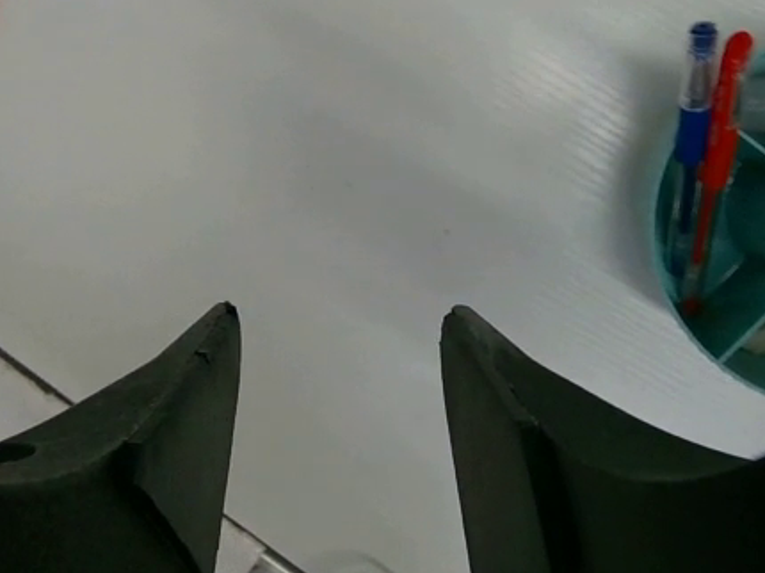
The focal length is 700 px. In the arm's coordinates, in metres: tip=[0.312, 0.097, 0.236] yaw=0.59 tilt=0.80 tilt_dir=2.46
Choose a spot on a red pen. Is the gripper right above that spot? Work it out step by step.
Red pen: pixel (739, 48)
Where the gripper would land: (476, 210)
Gap right in the image ≈ 0.102 m
Gap up in the image ≈ 0.069 m
Image right, in the arm's axes = (cos(yaw), sin(yaw)) = (cos(0.59), sin(0.59)) = (0.831, 0.556)
Image up, in the arm's axes = (-sin(yaw), cos(yaw)) = (-0.556, 0.831)
Move = gap right × image right + gap up × image up = 0.102 × (0.831, 0.556) + 0.069 × (-0.556, 0.831) = (0.046, 0.114) m
New position = tip + move = (0.312, 0.097) + (0.046, 0.114) = (0.358, 0.211) m
Length of the move = √(0.046² + 0.114²) = 0.123 m
Lined up (within 0.02 m)? 0.123 ≥ 0.02, so no
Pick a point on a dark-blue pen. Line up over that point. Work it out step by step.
Dark-blue pen: pixel (691, 137)
Where the gripper would land: (476, 210)
Gap right in the image ≈ 0.091 m
Gap up in the image ≈ 0.039 m
Image right, in the arm's axes = (cos(yaw), sin(yaw)) = (cos(0.59), sin(0.59)) = (0.831, 0.556)
Image up, in the arm's axes = (-sin(yaw), cos(yaw)) = (-0.556, 0.831)
Move = gap right × image right + gap up × image up = 0.091 × (0.831, 0.556) + 0.039 × (-0.556, 0.831) = (0.054, 0.083) m
New position = tip + move = (0.312, 0.097) + (0.054, 0.083) = (0.366, 0.180) m
Length of the move = √(0.054² + 0.083²) = 0.099 m
Already lined up (within 0.02 m)? 0.099 ≥ 0.02, so no
